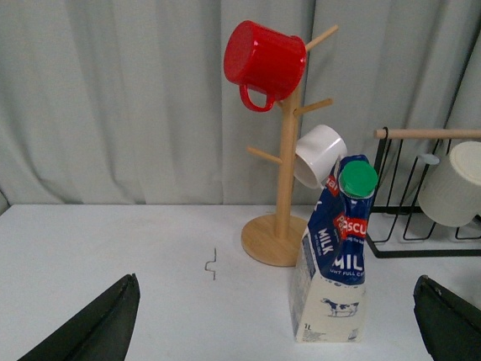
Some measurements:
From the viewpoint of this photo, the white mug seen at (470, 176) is forty-one centimetres away.
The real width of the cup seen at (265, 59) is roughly nine centimetres.
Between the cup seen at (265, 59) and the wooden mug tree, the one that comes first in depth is the cup.
